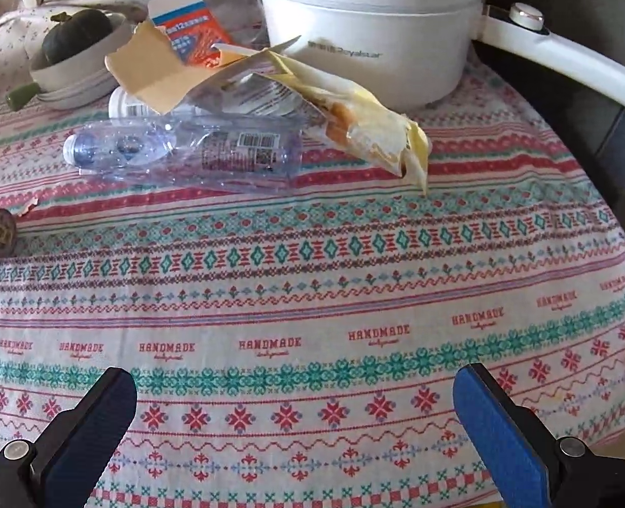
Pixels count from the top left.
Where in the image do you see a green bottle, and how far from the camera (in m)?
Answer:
Not in this picture.
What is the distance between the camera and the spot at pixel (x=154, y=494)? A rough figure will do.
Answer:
0.17 meters.
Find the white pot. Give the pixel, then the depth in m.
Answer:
(x=367, y=4), 0.23 meters
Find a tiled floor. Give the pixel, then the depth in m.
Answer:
Not in frame.
